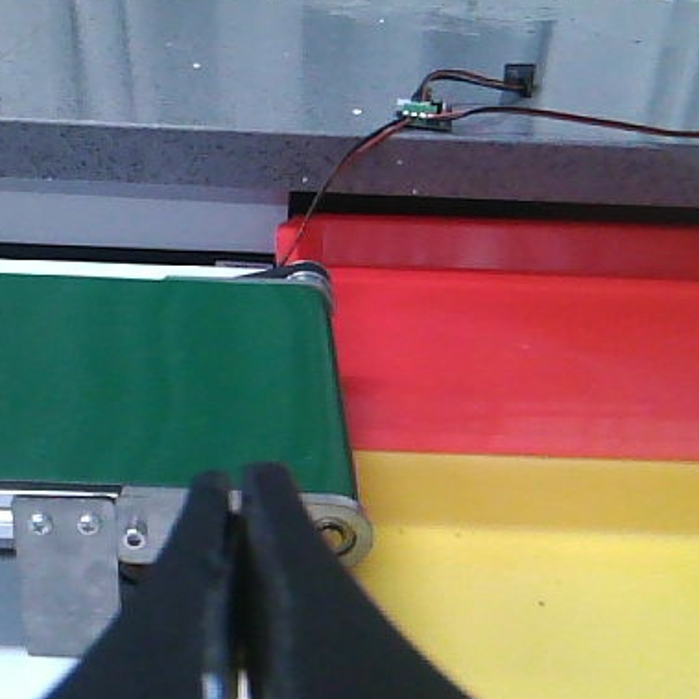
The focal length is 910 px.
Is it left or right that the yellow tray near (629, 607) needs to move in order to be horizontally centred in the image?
left
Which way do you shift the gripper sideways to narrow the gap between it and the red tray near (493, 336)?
right
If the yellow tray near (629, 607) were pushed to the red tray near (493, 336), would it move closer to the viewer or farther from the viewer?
farther
